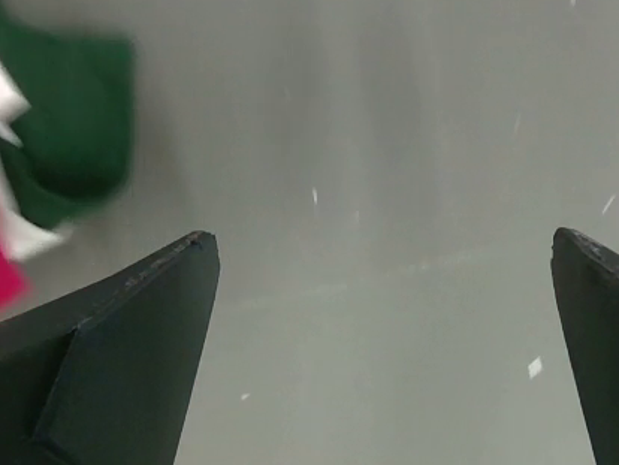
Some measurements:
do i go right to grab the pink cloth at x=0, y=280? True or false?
false

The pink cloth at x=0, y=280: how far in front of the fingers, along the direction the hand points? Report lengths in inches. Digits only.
0.2

